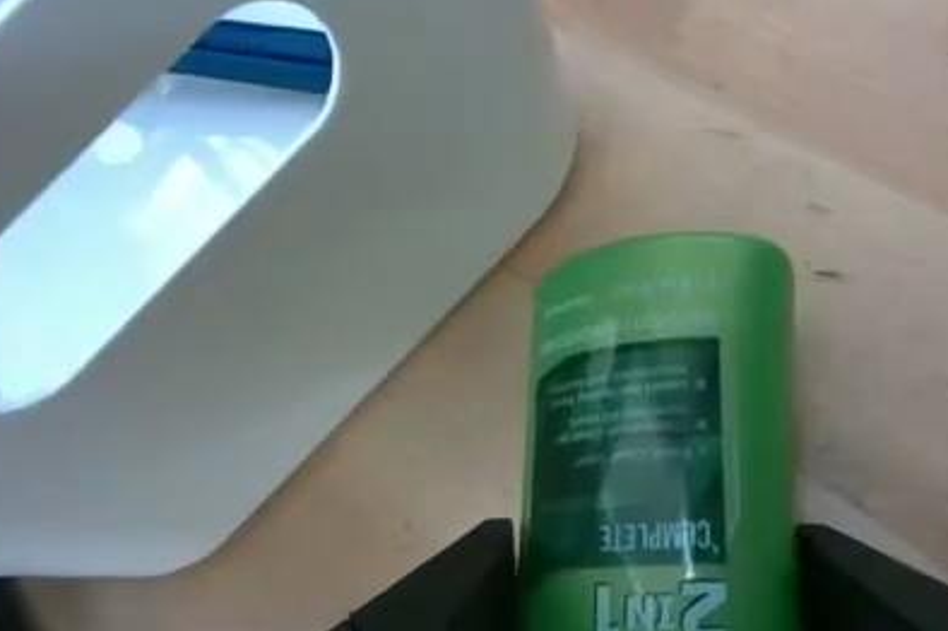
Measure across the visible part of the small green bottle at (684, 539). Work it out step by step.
Physical size ≈ 3.5 cm
Opposite edges: (520, 539), (792, 539)
Size in pixels = 792 - 520 = 272 px
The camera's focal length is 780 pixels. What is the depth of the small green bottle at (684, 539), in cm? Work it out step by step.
Distance = focal length × physical size / size in pixels = 780 × 3.5 / 272 = 10.0 cm
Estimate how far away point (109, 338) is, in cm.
9.6
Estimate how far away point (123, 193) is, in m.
0.180
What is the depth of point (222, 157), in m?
0.175
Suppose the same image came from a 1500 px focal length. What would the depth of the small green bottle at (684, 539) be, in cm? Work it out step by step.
Distance = focal length × physical size / size in pixels = 1500 × 3.5 / 272 = 19.3 cm
